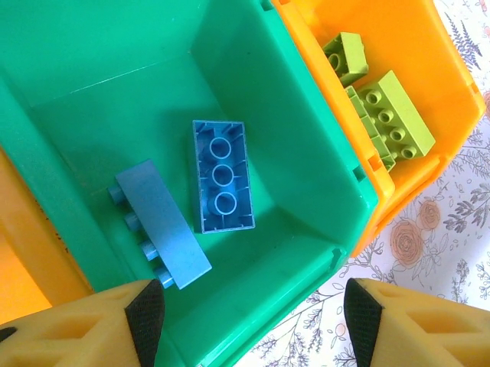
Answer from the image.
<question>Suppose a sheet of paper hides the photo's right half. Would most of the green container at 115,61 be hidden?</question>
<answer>no</answer>
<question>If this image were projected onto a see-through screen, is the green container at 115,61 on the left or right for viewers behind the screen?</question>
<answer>right</answer>
